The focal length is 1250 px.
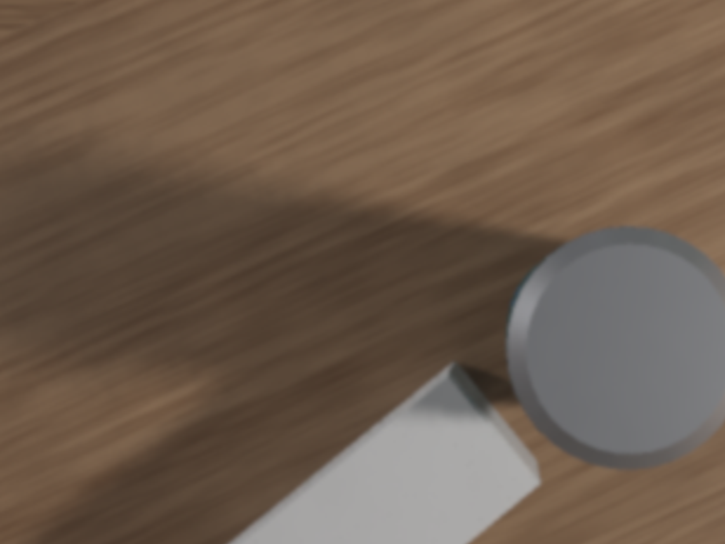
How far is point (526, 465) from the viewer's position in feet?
1.153

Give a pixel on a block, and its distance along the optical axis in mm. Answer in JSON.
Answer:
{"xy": [363, 531], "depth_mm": 354}

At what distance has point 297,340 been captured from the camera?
0.406 meters

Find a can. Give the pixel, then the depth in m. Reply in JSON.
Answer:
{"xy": [627, 347], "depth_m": 0.263}

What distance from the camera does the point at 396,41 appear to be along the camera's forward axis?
15.90 inches

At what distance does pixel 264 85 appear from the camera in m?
0.408

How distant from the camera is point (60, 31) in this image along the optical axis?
0.416 meters
